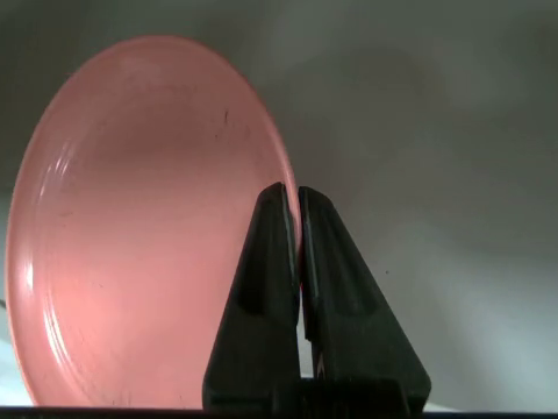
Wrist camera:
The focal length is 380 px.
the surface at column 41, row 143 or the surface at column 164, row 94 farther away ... The surface at column 41, row 143.
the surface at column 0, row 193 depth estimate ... 273 millimeters.
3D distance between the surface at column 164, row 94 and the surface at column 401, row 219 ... 151 millimeters.
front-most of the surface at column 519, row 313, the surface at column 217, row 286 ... The surface at column 217, row 286.
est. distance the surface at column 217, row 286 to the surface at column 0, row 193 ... 225 millimeters.
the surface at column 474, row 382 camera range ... 168 millimeters.
